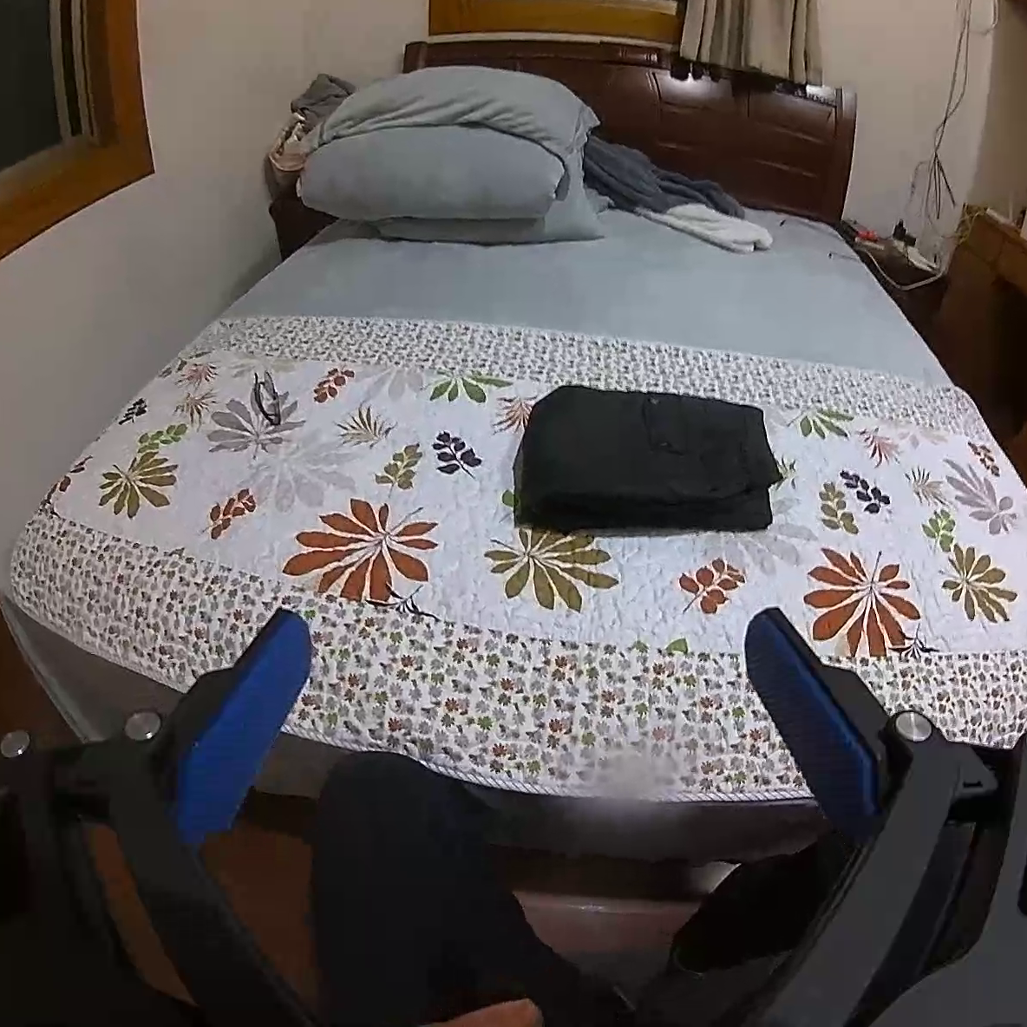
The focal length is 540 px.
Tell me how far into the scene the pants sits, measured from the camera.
647mm

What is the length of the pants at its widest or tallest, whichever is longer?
341mm

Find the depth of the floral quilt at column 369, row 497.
663mm

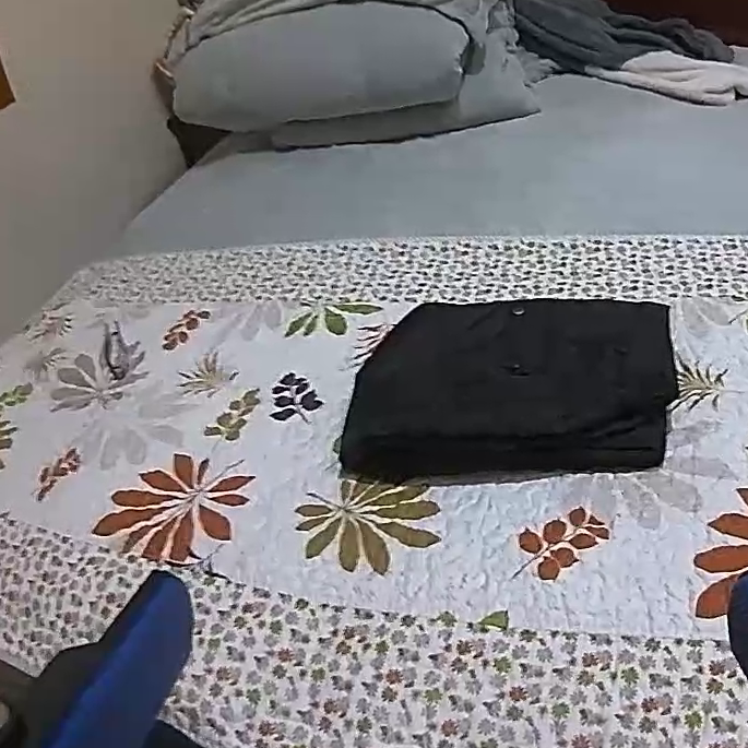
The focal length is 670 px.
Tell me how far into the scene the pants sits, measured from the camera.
647mm

